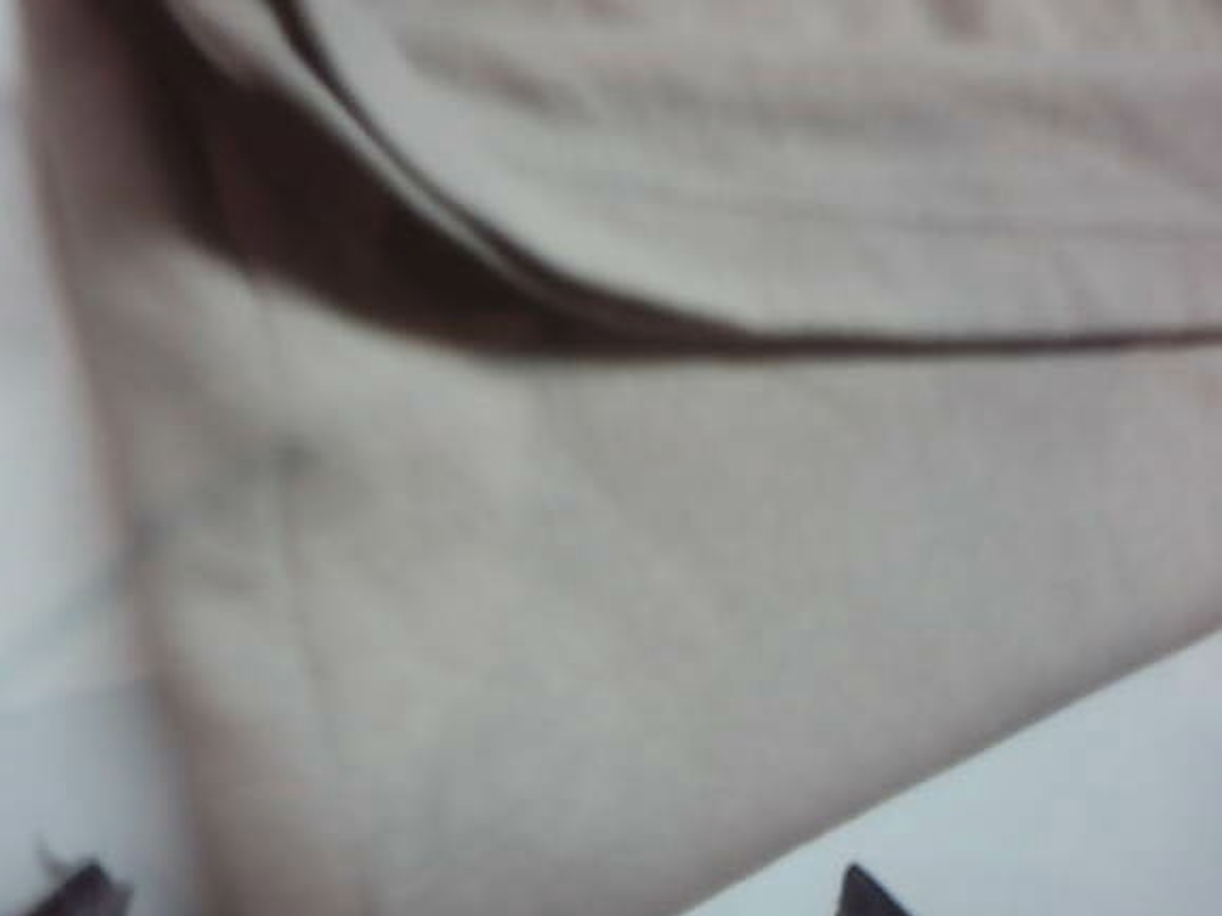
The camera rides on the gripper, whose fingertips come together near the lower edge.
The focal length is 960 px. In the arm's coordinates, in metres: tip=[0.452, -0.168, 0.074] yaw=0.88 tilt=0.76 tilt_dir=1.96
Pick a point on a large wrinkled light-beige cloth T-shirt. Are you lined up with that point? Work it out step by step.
Large wrinkled light-beige cloth T-shirt: pixel (662, 419)
Where the gripper would land if lowered vertically: (391, 844)
Gap right in the image ≈ 0.036 m
Gap up in the image ≈ 0.058 m
Image right, in the arm's axes = (cos(yaw), sin(yaw)) = (cos(0.88), sin(0.88)) = (0.637, 0.771)
Image up, in the arm's axes = (-sin(yaw), cos(yaw)) = (-0.771, 0.637)
Move = gap right · image right + gap up · image up = 0.036 · (0.637, 0.771) + 0.058 · (-0.771, 0.637) = (-0.022, 0.065) m
Target = tip + move = (0.452, -0.168) + (-0.022, 0.065) = (0.430, -0.103) m
Length of the move = √((-0.022)² + 0.065²) = 0.069 m
Lined up (within 0.02 m)? 0.069 ≥ 0.02, so no
